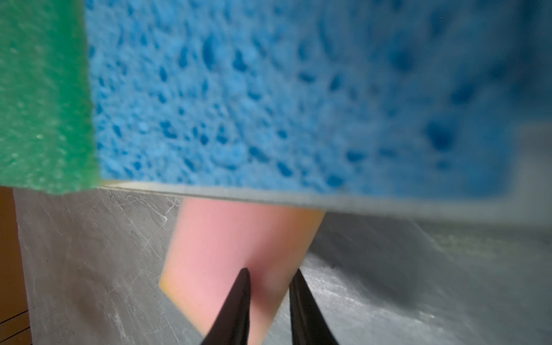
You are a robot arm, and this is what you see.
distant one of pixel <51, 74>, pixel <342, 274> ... Pixel <342, 274>
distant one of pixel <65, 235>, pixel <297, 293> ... Pixel <65, 235>
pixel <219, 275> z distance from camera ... 9.9 centimetres
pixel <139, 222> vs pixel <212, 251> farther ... Pixel <139, 222>
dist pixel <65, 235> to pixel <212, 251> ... 30.1 centimetres
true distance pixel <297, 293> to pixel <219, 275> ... 4.4 centimetres
